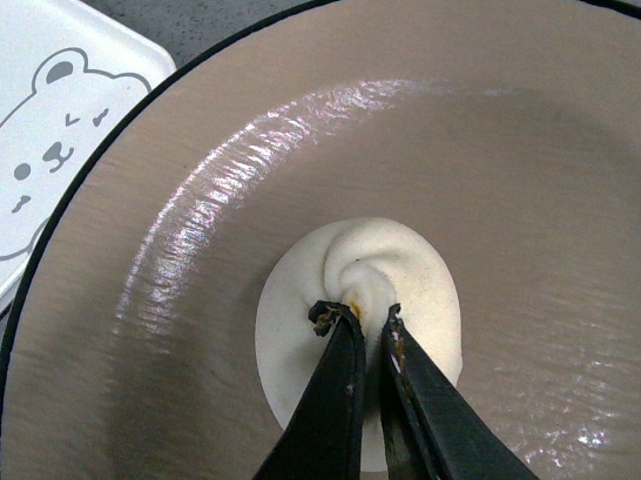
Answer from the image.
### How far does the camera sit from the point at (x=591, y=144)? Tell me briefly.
The estimated depth of the point at (x=591, y=144) from the camera is 136 millimetres.

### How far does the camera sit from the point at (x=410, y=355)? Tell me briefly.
The estimated depth of the point at (x=410, y=355) from the camera is 82 millimetres.

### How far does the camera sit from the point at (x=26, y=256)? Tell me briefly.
The estimated depth of the point at (x=26, y=256) from the camera is 216 millimetres.

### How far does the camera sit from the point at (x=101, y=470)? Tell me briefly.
The estimated depth of the point at (x=101, y=470) from the camera is 130 millimetres.

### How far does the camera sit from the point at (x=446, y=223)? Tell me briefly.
The estimated depth of the point at (x=446, y=223) from the camera is 148 millimetres.

